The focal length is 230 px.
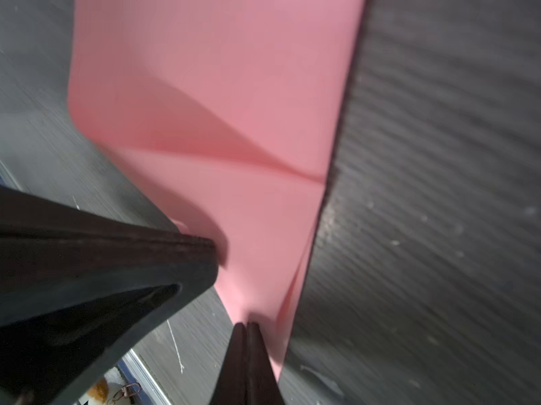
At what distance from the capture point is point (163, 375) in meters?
0.183

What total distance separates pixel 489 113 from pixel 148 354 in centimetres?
24.5

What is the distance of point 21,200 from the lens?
6.1 centimetres

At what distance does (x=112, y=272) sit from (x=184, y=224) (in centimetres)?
3.9

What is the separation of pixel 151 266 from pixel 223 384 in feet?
0.124

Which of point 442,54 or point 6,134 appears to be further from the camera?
point 6,134

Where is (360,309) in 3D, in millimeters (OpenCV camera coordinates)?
(25, 28, 66)

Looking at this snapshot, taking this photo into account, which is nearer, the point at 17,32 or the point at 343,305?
the point at 343,305

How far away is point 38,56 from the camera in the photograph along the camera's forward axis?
0.124 m

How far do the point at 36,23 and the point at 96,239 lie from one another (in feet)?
0.449

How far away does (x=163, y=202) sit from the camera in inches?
3.89

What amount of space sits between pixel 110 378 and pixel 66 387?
0.251 m

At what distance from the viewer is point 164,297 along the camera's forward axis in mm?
79

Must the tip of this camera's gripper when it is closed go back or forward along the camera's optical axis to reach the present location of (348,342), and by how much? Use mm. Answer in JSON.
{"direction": "back", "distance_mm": 22}

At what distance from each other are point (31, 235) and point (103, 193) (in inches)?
3.60

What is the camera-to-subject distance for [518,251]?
0.148 feet

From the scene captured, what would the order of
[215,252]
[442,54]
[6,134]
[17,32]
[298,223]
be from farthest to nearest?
[6,134]
[17,32]
[215,252]
[298,223]
[442,54]

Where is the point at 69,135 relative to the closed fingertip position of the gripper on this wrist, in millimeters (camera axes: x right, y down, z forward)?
(-121, -92, 43)

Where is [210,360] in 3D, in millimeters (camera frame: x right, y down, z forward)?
(-34, 85, 126)

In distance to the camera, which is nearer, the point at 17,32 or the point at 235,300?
the point at 235,300

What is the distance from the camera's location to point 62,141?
5.76 inches

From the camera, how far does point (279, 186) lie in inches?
2.50

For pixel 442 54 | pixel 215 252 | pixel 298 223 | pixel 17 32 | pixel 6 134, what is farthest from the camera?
pixel 6 134

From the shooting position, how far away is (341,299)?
6.8cm

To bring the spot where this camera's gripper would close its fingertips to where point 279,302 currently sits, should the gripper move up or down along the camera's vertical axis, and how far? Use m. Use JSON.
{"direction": "up", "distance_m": 0.018}

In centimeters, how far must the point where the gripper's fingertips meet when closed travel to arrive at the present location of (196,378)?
8.5

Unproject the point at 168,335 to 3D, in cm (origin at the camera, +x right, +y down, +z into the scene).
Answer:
(-7.1, 8.6, 14.9)
